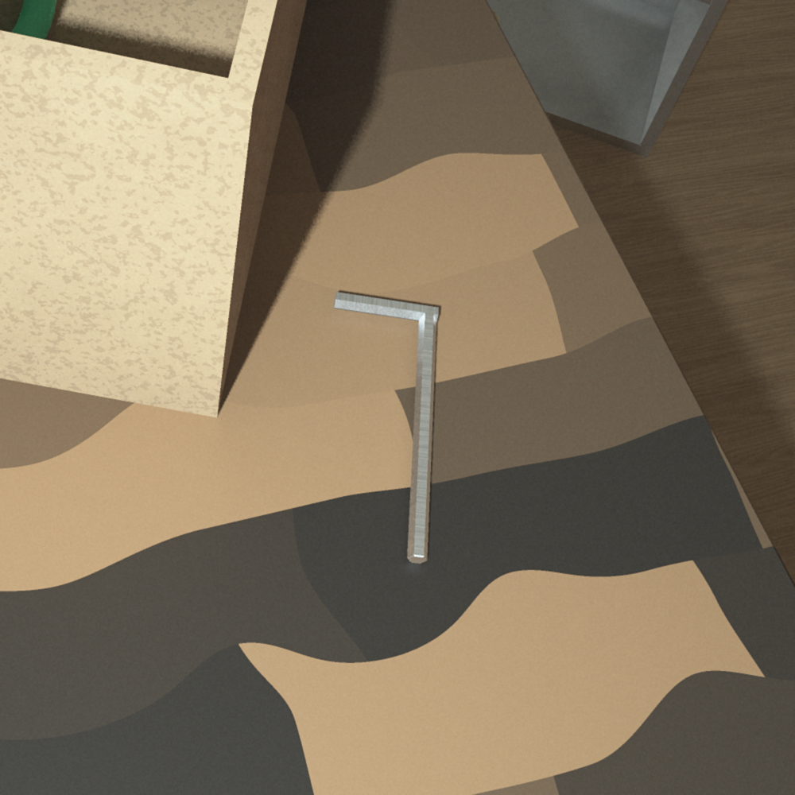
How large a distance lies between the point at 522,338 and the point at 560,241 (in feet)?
0.14

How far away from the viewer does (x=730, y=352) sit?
148.3 centimetres

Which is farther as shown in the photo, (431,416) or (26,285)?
(431,416)

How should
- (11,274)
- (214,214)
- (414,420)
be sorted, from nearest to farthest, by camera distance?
(214,214), (11,274), (414,420)

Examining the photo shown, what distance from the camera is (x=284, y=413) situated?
1.121 feet

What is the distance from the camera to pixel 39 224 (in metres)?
0.27

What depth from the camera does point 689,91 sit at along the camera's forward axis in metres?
1.72

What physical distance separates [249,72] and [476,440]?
0.466 ft

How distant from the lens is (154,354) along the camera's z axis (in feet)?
1.03

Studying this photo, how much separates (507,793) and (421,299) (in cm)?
14.9

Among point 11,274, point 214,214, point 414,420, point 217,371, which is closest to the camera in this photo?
point 214,214

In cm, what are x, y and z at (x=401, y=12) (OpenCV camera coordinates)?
(0.1, -13.9, 43.9)

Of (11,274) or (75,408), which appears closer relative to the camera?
(11,274)

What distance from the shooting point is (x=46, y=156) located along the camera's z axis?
0.837ft

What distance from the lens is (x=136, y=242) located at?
27.6 cm

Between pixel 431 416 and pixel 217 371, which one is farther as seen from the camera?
pixel 431 416

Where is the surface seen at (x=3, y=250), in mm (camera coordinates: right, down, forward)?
(-92, -34, 284)

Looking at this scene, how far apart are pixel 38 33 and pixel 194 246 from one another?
153 millimetres

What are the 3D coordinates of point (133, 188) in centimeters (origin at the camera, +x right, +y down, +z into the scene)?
(-5.7, -4.5, 26.1)

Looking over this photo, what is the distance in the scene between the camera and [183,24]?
1.349 ft

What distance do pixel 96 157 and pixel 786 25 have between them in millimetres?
1794

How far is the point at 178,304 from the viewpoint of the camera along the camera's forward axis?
0.29 meters

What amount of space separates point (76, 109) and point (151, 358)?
87 millimetres
